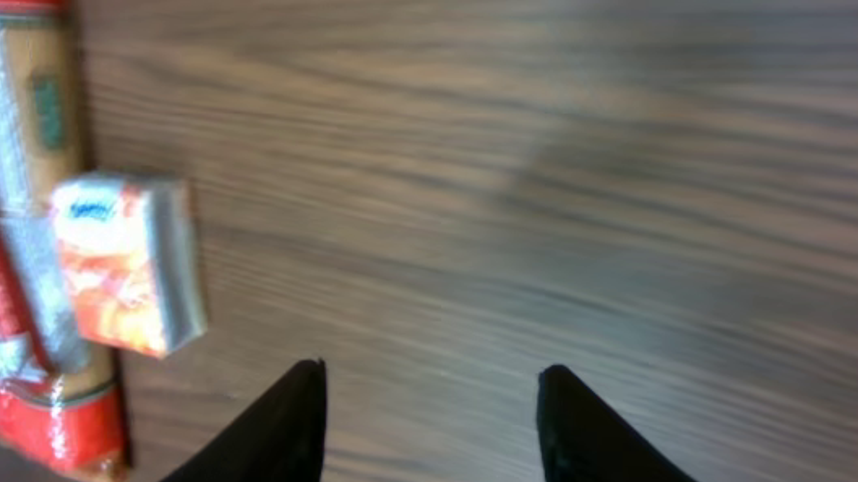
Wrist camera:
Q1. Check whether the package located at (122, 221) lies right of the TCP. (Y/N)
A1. N

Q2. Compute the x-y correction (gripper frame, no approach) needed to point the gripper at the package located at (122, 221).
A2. 5.0 in to the left / 1.0 in down

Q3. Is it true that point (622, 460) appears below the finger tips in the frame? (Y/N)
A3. Y

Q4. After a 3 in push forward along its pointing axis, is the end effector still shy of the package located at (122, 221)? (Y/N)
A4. Y

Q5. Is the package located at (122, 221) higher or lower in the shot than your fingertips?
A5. higher

